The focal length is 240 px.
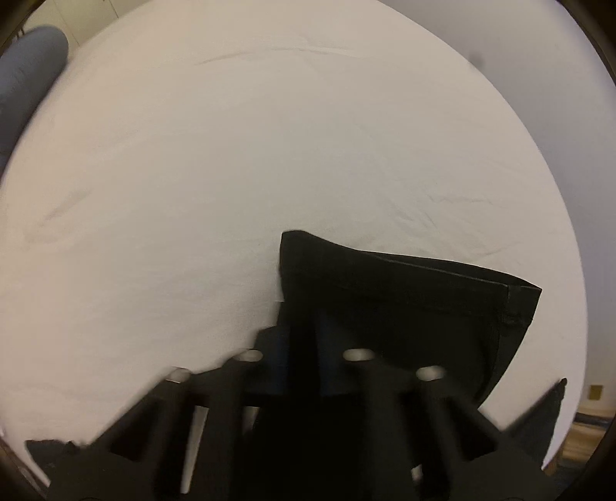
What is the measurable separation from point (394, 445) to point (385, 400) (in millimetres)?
17

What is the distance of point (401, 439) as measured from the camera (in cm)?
4.1

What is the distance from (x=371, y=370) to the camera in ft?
0.228

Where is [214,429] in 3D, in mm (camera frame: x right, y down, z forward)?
(-23, 45, 44)

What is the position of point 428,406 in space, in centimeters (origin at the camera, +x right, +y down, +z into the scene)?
(3.6, 4.5, 5.1)

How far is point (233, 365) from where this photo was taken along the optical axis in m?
0.072

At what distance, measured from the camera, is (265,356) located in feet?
0.259

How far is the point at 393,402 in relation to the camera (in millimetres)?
55

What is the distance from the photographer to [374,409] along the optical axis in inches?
2.08

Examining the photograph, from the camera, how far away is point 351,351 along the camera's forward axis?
0.081 m

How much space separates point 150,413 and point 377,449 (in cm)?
6.3

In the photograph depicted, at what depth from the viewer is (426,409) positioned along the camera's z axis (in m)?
0.050

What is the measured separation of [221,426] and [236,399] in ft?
0.034

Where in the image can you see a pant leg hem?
[404,285]

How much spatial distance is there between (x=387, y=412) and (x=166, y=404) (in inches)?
2.49
